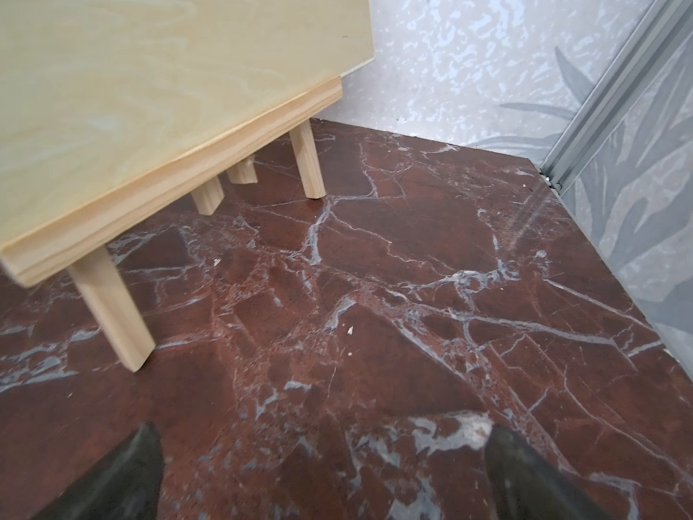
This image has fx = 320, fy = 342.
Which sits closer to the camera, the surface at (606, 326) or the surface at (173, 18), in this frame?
The surface at (173, 18)
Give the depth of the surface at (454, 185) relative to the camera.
~36.0 cm
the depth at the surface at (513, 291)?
~27.1 cm
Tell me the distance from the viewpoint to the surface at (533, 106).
~43.7 cm
